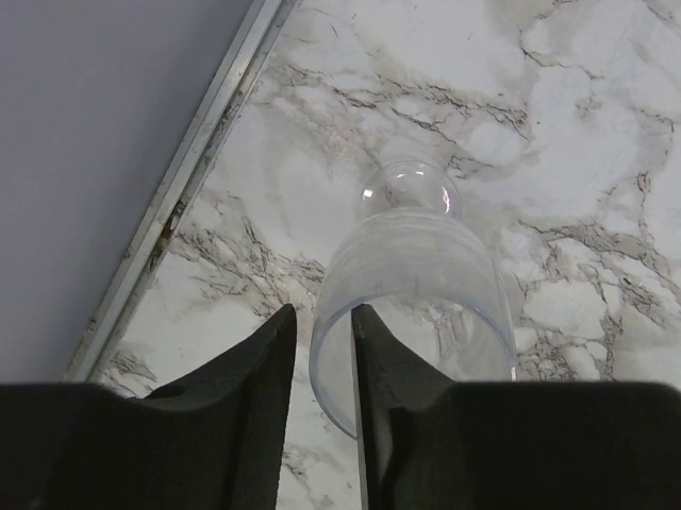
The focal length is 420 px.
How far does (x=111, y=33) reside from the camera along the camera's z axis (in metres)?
0.200

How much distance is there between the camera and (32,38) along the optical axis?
167 mm

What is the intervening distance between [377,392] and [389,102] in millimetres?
235

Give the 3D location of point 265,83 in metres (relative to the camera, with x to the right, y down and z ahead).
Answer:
(-0.053, -0.118, 0.277)

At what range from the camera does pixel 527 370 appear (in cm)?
30.0

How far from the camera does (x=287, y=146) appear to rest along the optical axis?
0.284 m

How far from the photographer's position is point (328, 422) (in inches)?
12.83

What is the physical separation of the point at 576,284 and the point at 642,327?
0.056 meters

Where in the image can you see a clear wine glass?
[415, 266]

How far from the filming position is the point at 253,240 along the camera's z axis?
30.1 cm

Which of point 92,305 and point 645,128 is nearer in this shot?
point 645,128

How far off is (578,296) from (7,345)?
1.253 ft

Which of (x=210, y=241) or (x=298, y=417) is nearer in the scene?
(x=210, y=241)

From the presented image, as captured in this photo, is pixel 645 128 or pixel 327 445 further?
pixel 327 445

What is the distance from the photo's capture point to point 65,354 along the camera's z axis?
13.26 inches

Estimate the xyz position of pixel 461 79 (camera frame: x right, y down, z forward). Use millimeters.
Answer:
(74, -116, 264)

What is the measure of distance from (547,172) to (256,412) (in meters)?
0.257

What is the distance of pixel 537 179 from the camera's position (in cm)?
27.2
